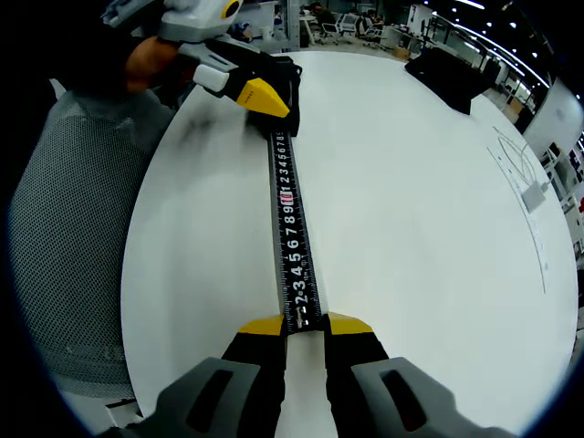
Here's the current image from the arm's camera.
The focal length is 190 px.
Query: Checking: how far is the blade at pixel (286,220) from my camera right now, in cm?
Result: 14 centimetres
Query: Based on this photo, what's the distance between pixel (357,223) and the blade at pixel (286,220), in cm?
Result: 6 centimetres
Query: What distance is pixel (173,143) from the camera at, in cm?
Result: 22 centimetres
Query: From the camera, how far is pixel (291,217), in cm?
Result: 14 centimetres
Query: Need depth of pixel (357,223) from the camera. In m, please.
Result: 0.16 metres
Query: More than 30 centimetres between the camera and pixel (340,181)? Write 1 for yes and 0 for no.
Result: 0
